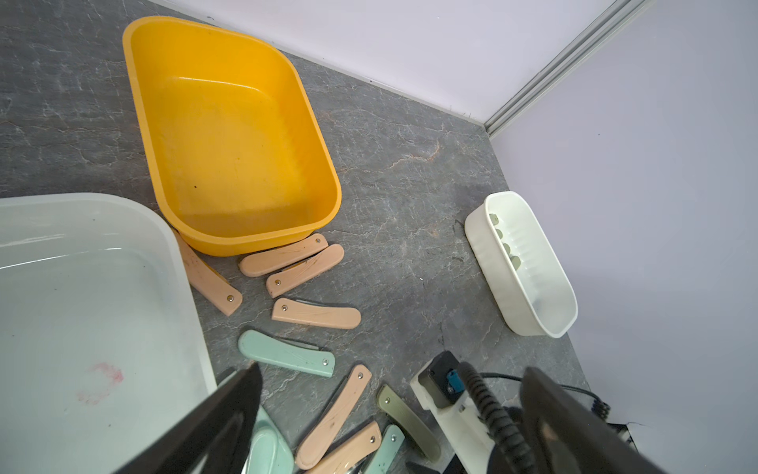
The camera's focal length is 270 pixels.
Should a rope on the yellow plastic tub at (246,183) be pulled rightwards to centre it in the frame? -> yes
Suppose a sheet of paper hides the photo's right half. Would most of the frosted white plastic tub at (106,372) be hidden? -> no
